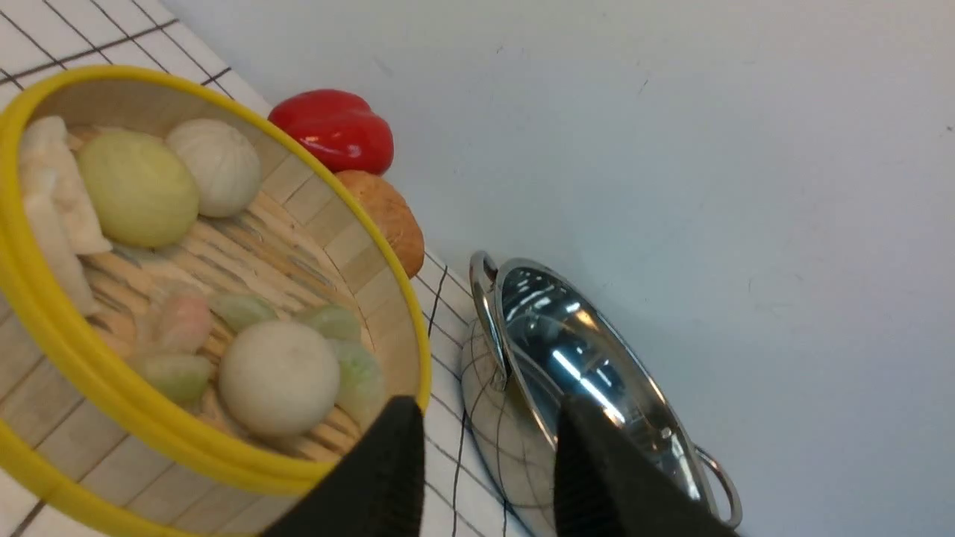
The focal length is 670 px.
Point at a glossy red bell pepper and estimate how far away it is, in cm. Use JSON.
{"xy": [326, 118], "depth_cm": 46.5}
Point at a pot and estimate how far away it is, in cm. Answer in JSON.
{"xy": [545, 351], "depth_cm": 60.6}
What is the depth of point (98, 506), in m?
0.237
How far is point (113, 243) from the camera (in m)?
0.291
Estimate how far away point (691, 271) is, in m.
0.625
